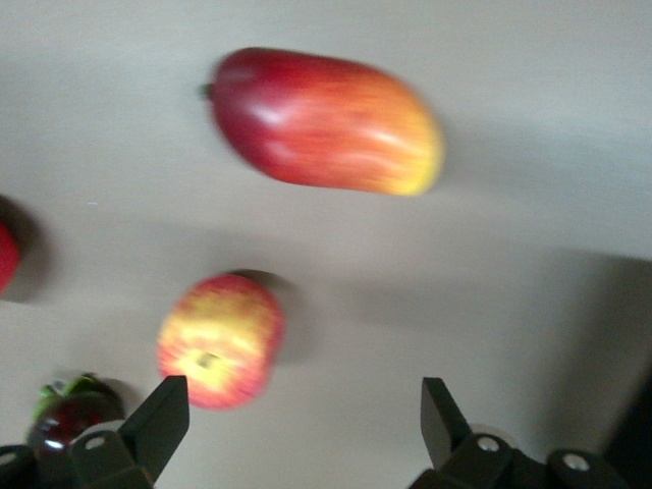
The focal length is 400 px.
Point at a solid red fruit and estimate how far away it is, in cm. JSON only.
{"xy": [5, 256], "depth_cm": 24.6}
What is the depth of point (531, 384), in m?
0.277
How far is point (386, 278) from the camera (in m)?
0.259
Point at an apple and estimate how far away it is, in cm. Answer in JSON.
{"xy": [219, 339], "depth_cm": 20.9}
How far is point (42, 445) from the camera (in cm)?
26.5
